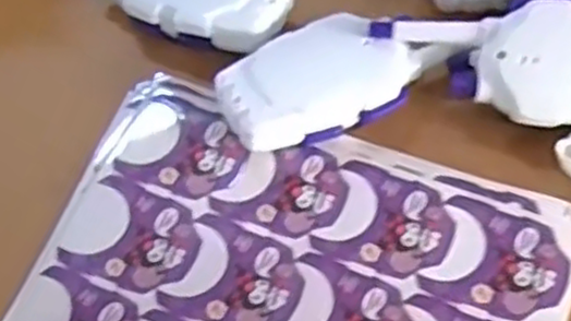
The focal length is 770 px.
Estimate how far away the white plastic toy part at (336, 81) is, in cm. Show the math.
Endpoints: (239, 140), (460, 47)
Real size ≈ 13.6 cm
Apparent size = √((460 - 239)² + (140 - 47)²) = 240 px
Distance from the camera = focal length · real size / apparent size = 770 · 13.6 / 240 = 43.6 cm
